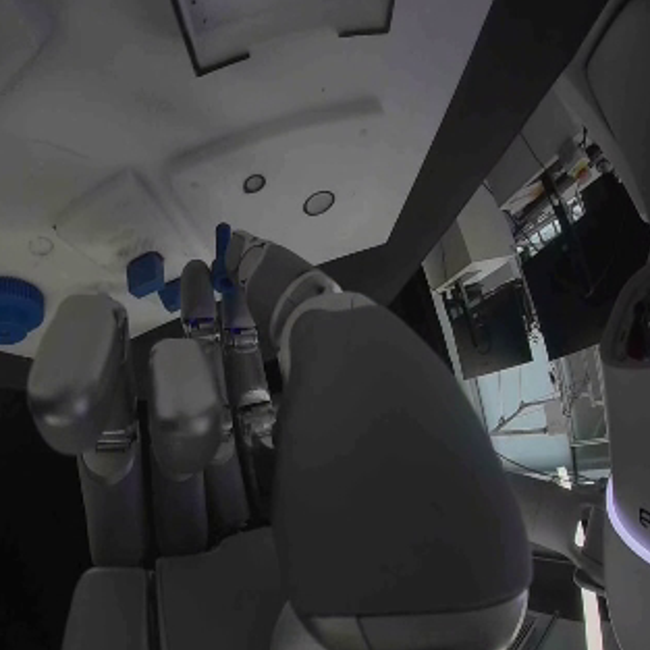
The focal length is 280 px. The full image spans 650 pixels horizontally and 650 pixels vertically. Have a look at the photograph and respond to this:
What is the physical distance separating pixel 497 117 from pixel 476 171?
0.06 metres

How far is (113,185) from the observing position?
104mm

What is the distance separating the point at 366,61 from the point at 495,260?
1772 millimetres

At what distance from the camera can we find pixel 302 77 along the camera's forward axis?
0.348 feet

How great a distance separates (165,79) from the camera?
0.265 feet

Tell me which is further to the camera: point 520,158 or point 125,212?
point 520,158

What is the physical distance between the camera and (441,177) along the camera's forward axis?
0.729 feet

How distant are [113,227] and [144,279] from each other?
0.114 feet

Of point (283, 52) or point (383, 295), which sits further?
point (383, 295)

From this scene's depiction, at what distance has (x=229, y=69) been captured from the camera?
3.56 inches

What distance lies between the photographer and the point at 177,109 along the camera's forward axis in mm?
94

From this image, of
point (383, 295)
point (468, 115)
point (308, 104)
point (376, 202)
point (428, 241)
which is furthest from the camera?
point (383, 295)

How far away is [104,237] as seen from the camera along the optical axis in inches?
4.86

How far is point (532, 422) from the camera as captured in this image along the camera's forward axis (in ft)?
10.16

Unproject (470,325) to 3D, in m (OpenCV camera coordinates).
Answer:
(0.928, -0.015, 1.669)

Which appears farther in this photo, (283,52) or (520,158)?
(520,158)

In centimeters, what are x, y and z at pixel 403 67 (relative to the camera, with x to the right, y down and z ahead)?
(4.0, -10.1, 11.5)

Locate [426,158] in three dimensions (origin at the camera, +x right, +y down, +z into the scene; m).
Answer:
(0.076, -0.099, 0.191)

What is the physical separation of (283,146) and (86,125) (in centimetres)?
9.0

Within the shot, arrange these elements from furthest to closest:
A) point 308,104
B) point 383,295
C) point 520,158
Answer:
point 520,158 → point 383,295 → point 308,104

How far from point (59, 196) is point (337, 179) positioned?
15.4 centimetres

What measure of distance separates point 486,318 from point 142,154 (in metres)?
1.88

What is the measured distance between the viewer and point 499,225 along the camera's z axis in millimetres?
1568
